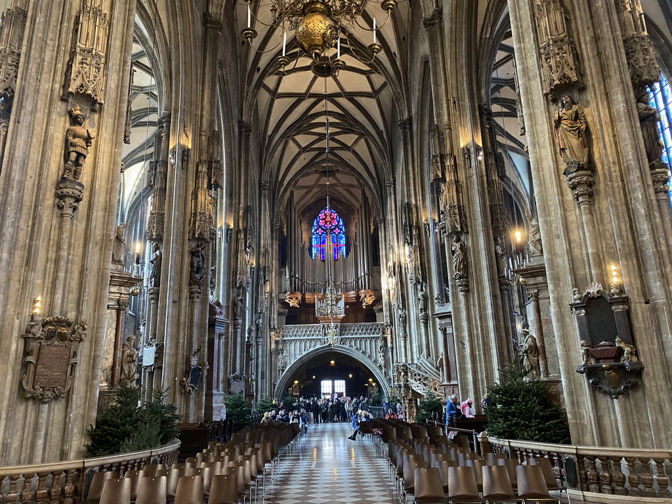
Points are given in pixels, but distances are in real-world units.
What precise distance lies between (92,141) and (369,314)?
94.4ft

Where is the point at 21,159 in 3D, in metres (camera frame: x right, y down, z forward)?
(-4.39, -1.30, 6.72)

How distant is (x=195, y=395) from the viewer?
12859 mm

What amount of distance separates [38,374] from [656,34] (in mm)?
18396

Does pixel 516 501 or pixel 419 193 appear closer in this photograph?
pixel 516 501

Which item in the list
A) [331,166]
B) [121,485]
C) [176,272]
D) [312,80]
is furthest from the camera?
[331,166]

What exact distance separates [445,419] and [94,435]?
907cm

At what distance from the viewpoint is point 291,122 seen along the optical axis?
93.0 ft

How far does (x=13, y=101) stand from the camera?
6.93 m

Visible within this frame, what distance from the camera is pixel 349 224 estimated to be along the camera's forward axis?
126ft

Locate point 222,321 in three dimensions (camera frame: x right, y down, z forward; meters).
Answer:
(-3.60, 2.22, 15.34)

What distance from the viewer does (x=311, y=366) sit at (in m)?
35.0

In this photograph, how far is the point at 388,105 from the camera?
2636cm

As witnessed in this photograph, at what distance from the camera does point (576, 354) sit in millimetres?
6809

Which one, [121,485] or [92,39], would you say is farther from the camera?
[92,39]

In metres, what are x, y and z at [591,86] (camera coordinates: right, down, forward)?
(3.82, -2.47, 7.19)

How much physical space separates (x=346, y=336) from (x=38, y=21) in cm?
2485

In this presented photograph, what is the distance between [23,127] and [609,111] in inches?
332

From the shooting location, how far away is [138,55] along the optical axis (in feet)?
61.0

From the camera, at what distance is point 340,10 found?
29.5ft

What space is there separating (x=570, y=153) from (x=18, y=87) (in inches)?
318

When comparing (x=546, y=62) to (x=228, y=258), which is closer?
(x=546, y=62)

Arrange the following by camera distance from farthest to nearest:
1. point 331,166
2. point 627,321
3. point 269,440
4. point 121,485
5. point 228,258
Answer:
point 331,166 > point 228,258 > point 269,440 > point 627,321 > point 121,485
